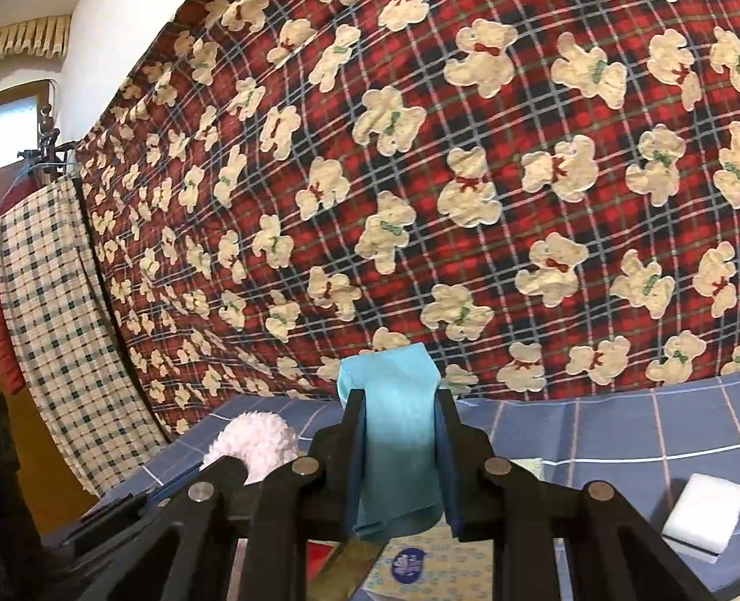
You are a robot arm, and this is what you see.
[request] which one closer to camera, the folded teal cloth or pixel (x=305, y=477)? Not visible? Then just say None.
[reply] pixel (x=305, y=477)
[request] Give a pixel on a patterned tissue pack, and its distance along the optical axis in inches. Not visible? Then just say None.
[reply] (x=438, y=576), 5.9 inches
